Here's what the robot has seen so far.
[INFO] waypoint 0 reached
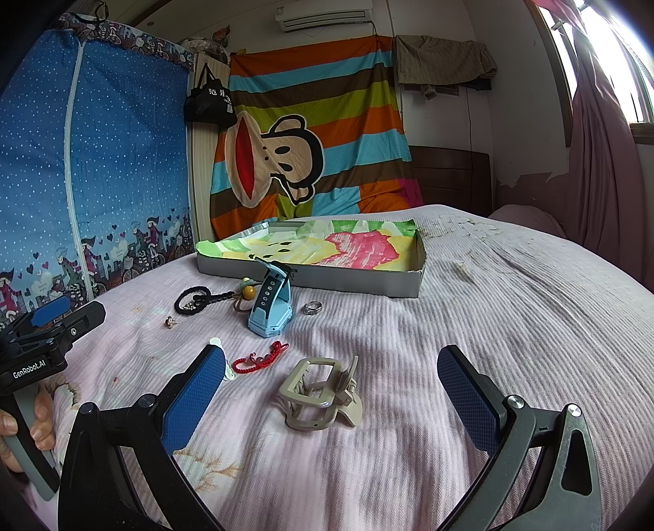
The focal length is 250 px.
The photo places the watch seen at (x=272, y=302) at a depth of 24.8 cm.
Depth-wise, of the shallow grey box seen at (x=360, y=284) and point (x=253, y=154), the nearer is the shallow grey box seen at (x=360, y=284).
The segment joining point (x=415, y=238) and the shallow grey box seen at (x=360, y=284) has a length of 22.4 cm.
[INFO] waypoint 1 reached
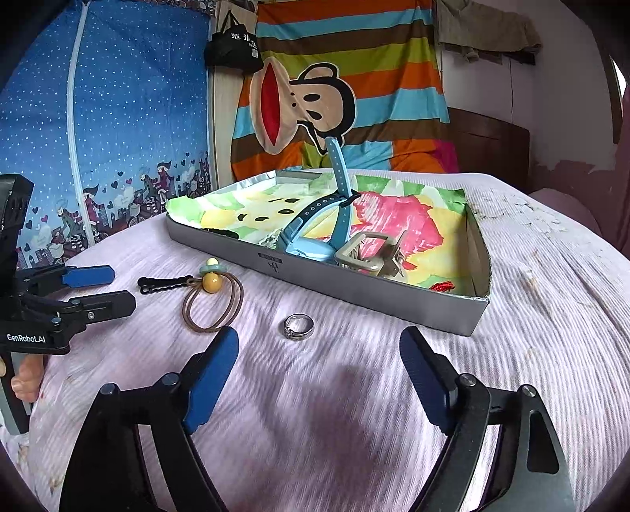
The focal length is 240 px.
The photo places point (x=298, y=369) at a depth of 13.2 cm.
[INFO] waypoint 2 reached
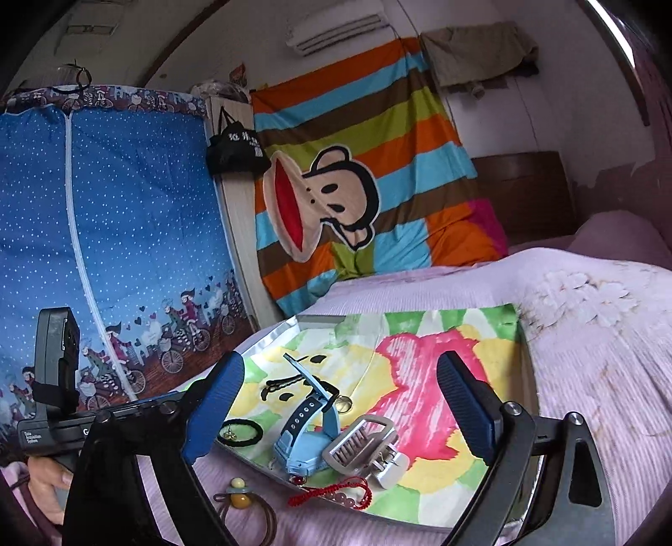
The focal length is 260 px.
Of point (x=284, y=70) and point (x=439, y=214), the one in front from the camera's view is point (x=439, y=214).
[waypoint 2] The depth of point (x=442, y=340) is 29.0 cm.
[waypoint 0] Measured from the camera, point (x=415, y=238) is 46.1 cm away.
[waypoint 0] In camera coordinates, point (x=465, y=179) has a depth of 150.9 cm.
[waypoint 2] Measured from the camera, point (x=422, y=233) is 118.8 cm away.
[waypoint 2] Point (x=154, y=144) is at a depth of 79.3 cm.
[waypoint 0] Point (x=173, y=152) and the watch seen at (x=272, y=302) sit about 123.3 cm from each other.
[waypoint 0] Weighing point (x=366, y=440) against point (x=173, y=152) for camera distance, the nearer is point (x=366, y=440).
